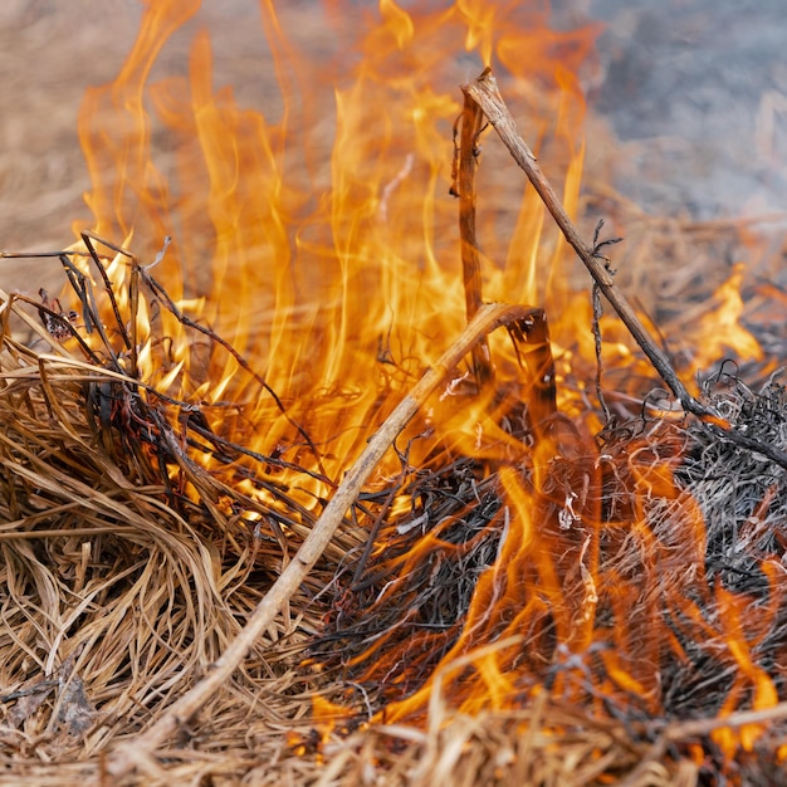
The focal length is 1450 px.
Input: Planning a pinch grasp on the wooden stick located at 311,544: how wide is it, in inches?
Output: I'd put it at 0.4 in.
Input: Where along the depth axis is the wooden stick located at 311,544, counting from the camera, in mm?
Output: Somewhere near 682 mm.
